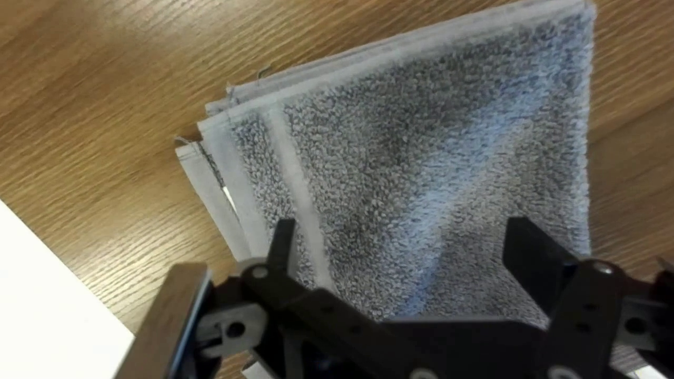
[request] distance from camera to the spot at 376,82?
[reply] 17.6 centimeters
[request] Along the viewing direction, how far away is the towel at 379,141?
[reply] 18.5 centimeters
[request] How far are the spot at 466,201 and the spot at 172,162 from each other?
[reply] 15.2 centimeters
